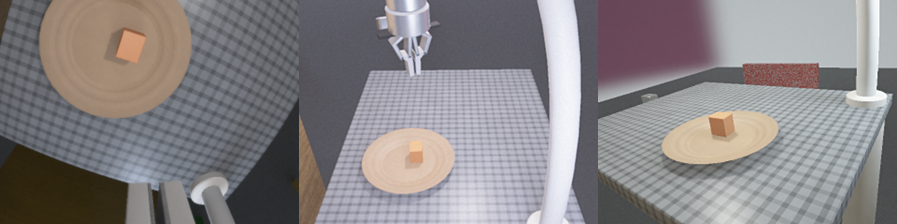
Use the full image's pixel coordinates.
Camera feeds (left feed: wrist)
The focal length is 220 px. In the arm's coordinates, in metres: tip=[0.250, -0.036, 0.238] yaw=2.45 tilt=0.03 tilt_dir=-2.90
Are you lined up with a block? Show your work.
Block: pixel (130, 45)
Where the gripper would land: (132, 59)
Offset right in the image: about -0.004 m
Offset up in the image: about 0.029 m
Image right, in the arm's axes = (cos(yaw), sin(yaw)) = (cos(2.45), sin(2.45)) = (-0.770, 0.638)
Image up, in the arm's axes = (-sin(yaw), cos(yaw)) = (-0.638, -0.770)
Move = offset right * image right + offset up * image up = -0.004 * (-0.770, 0.638) + 0.029 * (-0.638, -0.770) = (-0.015, -0.025) m
New position = tip + move = (0.250, -0.036) + (-0.015, -0.025) = (0.235, -0.061) m
Length of the move = sqrt((-0.015)^2 + (-0.025)^2) = 0.029 m
Lined up (within 0.02 m)? 0.029 >= 0.02, so no
